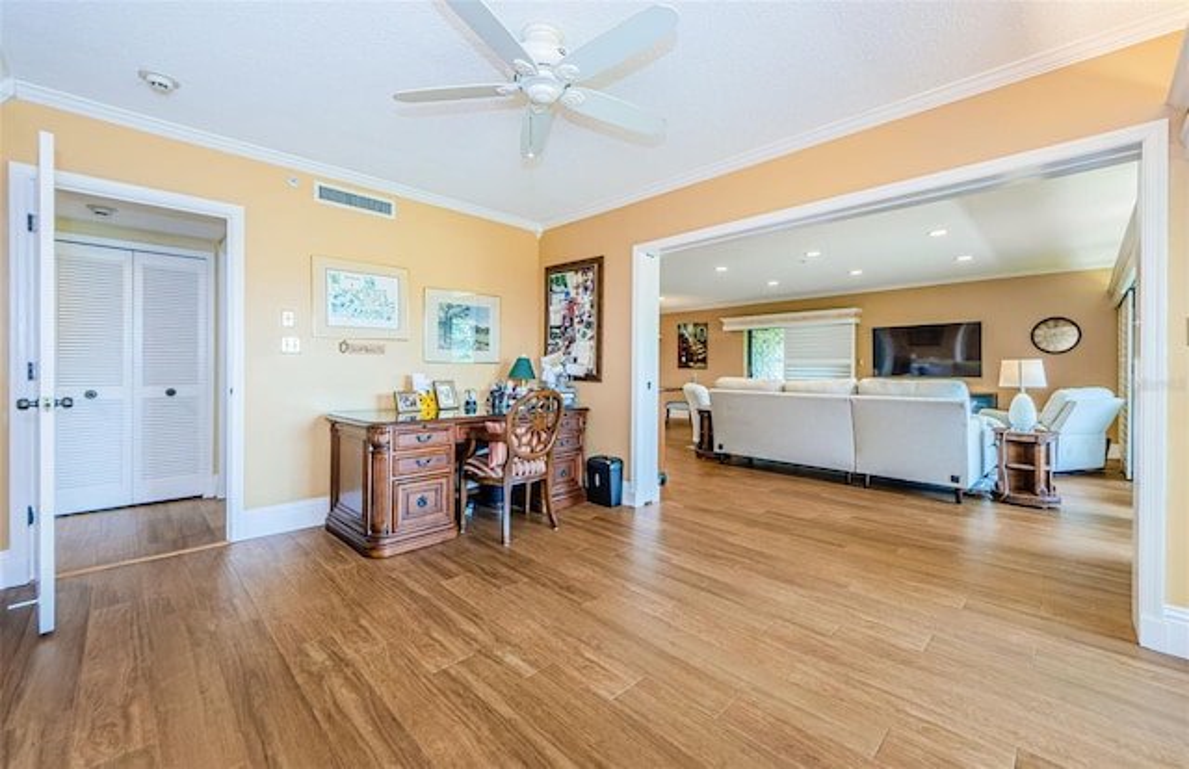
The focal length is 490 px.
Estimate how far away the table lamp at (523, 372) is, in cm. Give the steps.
Edge pixels: (522, 354), (522, 389)
Real size ~ 30.2 cm
Apparent size = 389 - 354 = 35 px
Depth = focal length * real size / apparent size = 490 * 30.2 / 35 = 422.8 cm
